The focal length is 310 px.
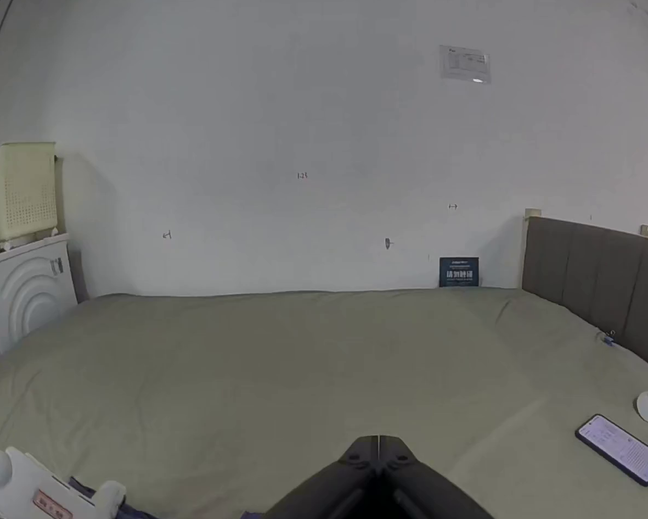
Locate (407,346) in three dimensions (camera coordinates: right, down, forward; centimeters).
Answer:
(20.1, 21.0, 71.3)

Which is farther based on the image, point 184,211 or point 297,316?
point 184,211

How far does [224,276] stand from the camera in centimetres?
133.8

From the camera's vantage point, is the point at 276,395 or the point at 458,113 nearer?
the point at 276,395

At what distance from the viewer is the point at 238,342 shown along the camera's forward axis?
2.638 feet

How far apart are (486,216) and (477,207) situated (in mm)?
58

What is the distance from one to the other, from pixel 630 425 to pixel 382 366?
520mm

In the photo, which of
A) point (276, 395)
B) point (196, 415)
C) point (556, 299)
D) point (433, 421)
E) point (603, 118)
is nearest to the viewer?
point (433, 421)

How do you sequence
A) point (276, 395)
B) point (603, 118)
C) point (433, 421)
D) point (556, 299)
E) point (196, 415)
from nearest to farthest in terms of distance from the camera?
point (433, 421) → point (196, 415) → point (276, 395) → point (556, 299) → point (603, 118)

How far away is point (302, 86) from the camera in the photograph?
117.5cm

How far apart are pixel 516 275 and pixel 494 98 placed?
0.796 metres

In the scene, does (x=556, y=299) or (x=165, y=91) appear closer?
(x=556, y=299)

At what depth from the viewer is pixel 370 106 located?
3.812ft

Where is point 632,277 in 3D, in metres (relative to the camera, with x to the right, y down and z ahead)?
(0.733, 0.014, 0.493)

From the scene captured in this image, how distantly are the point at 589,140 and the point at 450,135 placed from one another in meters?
0.727

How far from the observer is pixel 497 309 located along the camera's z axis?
877mm

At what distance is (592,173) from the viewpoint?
1074mm

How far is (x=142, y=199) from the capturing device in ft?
4.339

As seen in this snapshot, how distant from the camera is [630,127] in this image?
3.211ft

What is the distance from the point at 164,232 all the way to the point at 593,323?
5.453ft

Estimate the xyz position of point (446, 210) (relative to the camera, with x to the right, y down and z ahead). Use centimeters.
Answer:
(49.1, -21.2, 120.0)

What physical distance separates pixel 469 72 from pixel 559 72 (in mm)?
479

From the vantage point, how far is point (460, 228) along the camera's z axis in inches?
47.47
